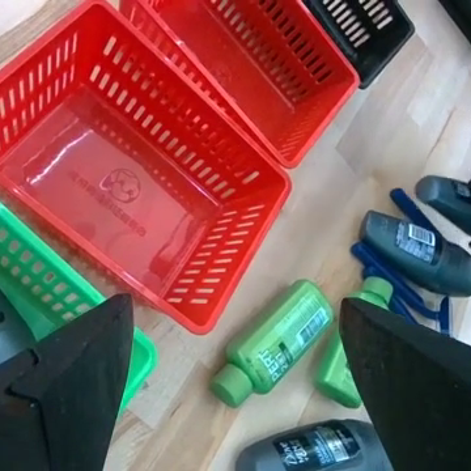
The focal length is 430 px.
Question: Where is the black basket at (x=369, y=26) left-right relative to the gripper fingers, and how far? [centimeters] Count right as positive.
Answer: 14.1

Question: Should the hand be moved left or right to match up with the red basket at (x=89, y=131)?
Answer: left

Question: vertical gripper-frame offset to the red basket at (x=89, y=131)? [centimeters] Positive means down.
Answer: -2.9

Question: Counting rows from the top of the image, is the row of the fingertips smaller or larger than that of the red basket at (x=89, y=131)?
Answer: larger

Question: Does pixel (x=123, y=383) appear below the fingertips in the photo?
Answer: yes

